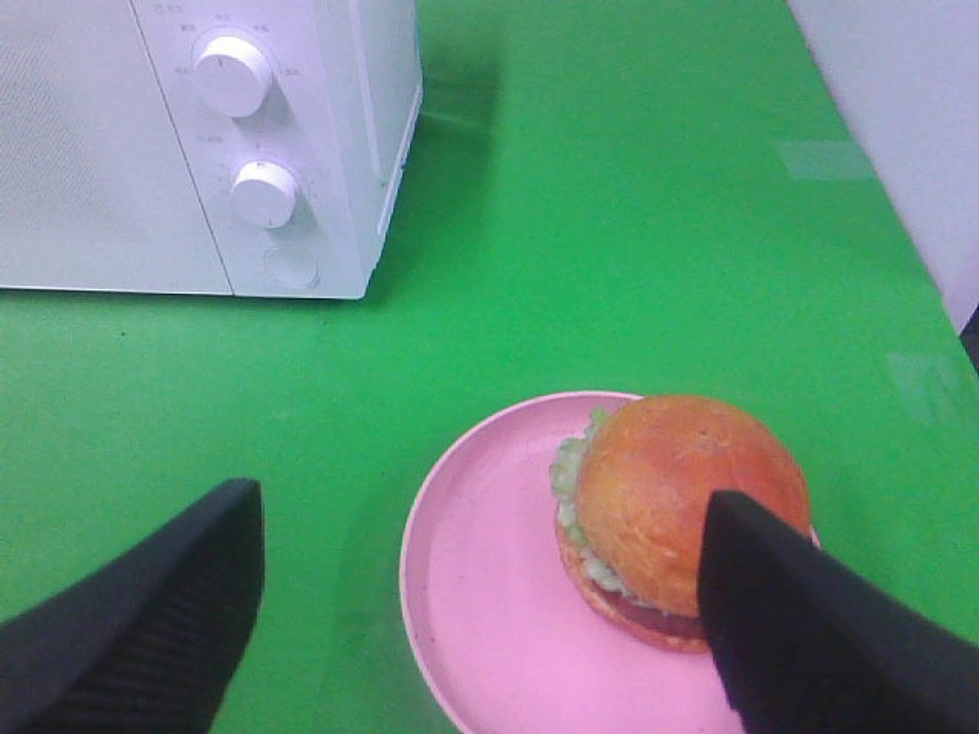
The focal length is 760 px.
For the burger to come early in a sideways sweep across the picture, which side should the sweep start on, left or right?
A: right B: left
A

If the robot turns its camera a little to the right, does the burger move toward the middle of the view?
A: yes B: no
A

